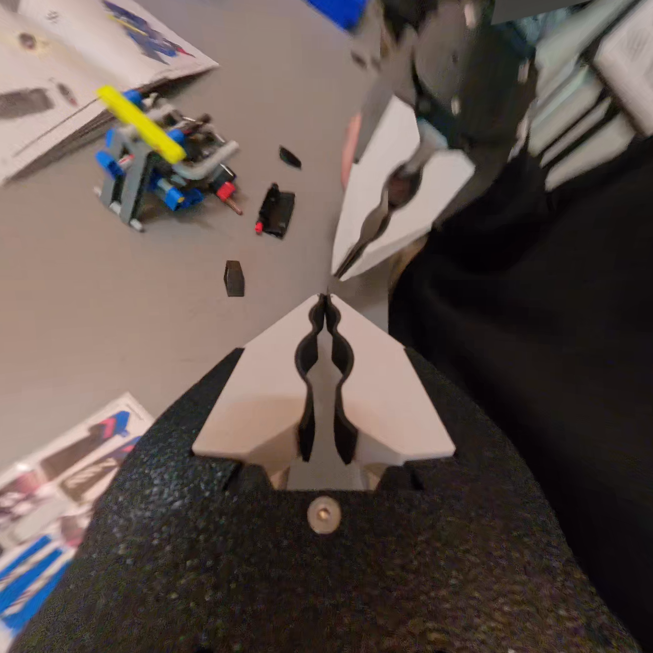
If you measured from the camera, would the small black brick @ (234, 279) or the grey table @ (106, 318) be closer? The grey table.
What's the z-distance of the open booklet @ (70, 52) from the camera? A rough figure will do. 22 cm.
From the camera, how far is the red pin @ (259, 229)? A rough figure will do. 23 cm.
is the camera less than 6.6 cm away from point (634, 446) No.
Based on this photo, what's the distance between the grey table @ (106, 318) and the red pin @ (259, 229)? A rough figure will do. 13 cm.
